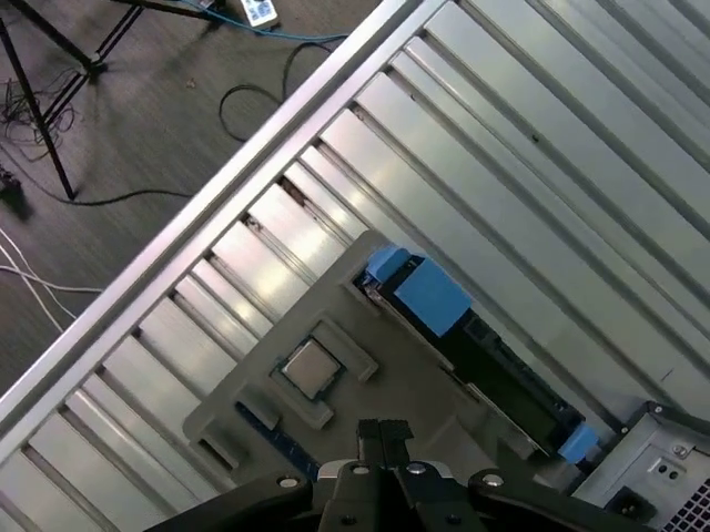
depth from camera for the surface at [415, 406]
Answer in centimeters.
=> It's roughly 32.5 centimeters from the lens.
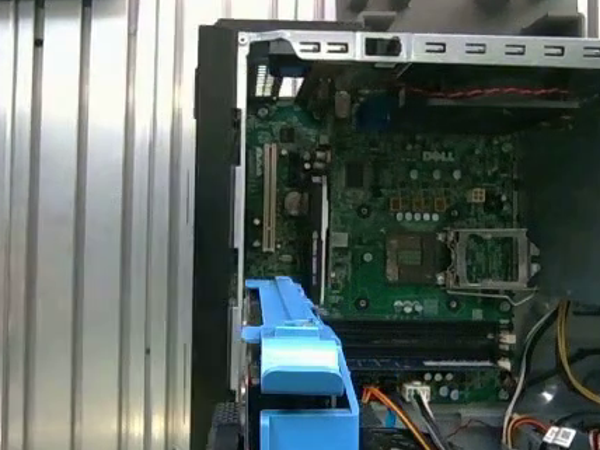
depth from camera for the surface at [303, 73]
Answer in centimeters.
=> It's roughly 32.8 centimeters from the lens.
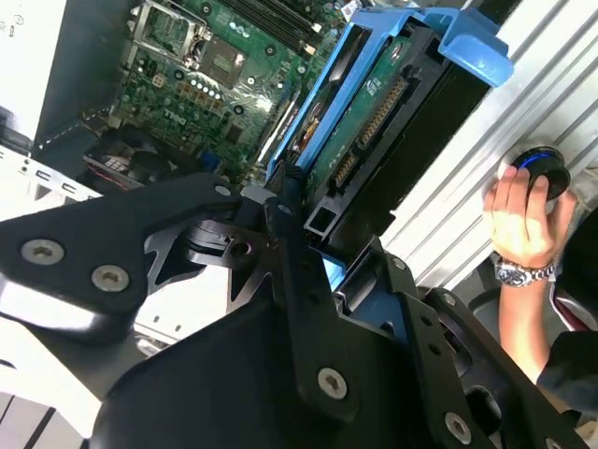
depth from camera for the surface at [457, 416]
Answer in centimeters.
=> It's roughly 7.0 centimeters from the lens.
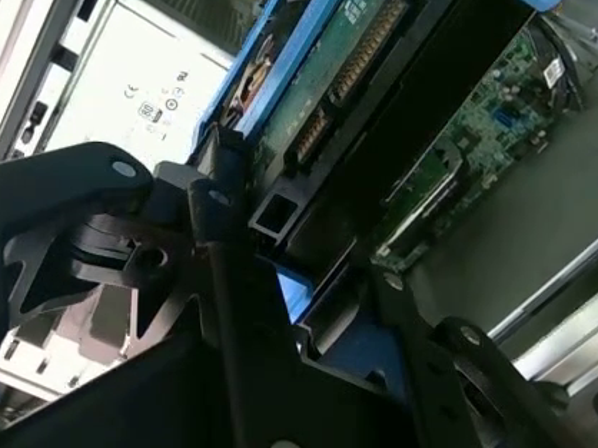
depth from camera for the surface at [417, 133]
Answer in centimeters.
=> It's roughly 12.1 centimeters from the lens.
